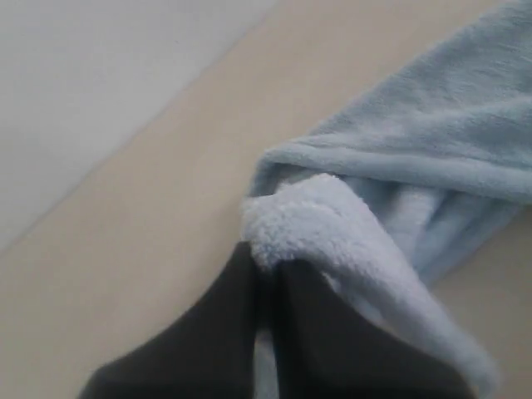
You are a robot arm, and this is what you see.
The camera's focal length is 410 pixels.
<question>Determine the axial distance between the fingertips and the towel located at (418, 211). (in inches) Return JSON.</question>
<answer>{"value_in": 6.0}</answer>
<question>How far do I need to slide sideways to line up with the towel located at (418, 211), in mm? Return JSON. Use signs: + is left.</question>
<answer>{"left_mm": -103}</answer>
